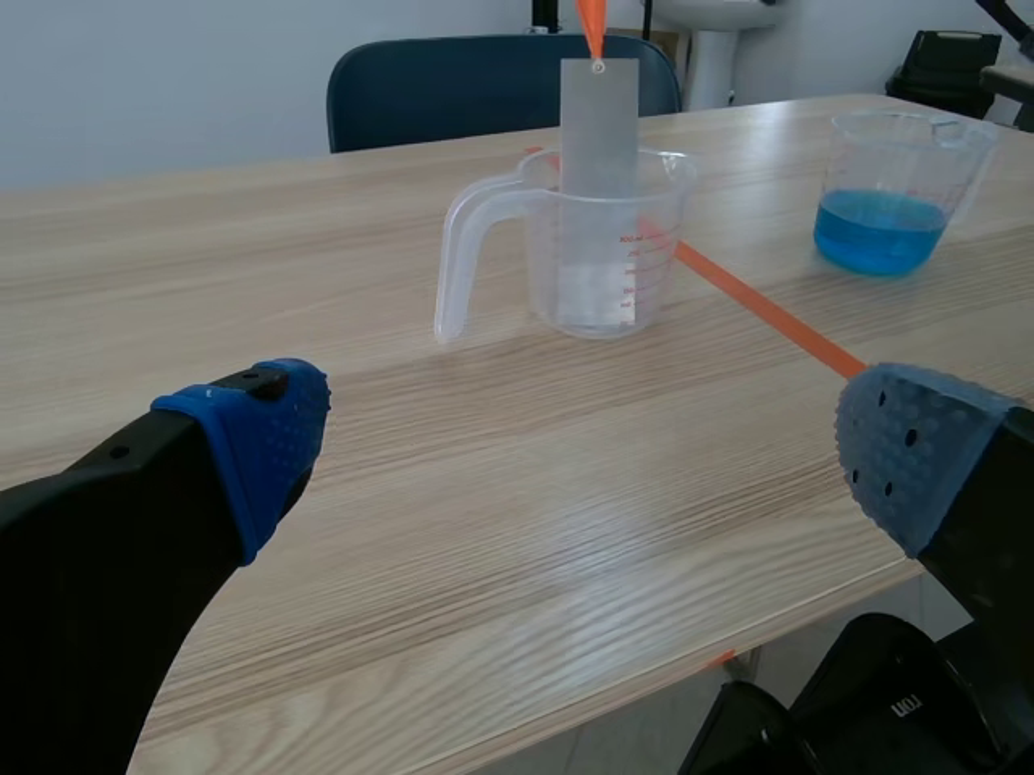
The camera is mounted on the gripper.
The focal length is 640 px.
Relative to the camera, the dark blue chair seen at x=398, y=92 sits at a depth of 0.75 meters.
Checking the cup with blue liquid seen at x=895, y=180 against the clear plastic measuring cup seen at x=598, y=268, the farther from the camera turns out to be the cup with blue liquid.
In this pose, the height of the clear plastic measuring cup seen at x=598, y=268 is 0.09 meters.
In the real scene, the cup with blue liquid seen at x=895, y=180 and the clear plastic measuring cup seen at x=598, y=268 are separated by 0.21 meters, point to point.
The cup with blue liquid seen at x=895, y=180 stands 0.09 meters high.
